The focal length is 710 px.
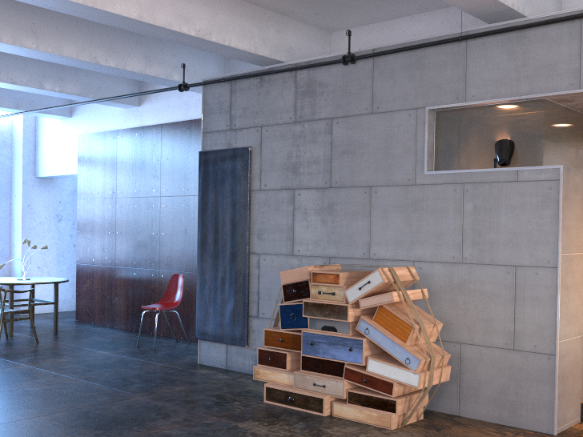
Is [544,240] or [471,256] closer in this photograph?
[544,240]

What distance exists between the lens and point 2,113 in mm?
13263

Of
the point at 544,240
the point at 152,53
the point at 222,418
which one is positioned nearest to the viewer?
the point at 544,240

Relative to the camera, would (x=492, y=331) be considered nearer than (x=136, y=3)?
Yes

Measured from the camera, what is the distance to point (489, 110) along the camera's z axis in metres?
6.05

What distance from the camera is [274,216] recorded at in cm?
764

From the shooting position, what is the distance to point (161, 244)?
34.9 ft

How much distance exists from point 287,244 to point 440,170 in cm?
193

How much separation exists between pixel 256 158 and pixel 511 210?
121 inches

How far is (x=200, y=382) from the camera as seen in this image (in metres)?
7.36

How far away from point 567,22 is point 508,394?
3027 mm

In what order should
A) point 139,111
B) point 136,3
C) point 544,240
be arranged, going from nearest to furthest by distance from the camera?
point 544,240, point 136,3, point 139,111

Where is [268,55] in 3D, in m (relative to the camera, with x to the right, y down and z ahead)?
(-0.24, -1.76, 7.77)

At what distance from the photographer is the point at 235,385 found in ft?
23.8

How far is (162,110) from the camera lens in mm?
10754

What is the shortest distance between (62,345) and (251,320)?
130 inches

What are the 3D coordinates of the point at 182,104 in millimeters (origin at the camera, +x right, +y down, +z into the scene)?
(-1558, -1641, 10421)

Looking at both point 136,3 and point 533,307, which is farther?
point 136,3

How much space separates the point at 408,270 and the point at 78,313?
7766mm

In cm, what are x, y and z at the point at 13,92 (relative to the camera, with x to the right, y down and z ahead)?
(-444, -201, 1175)

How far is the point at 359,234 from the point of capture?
6.84 m

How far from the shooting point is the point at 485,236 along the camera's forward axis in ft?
19.4

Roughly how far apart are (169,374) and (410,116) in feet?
12.5
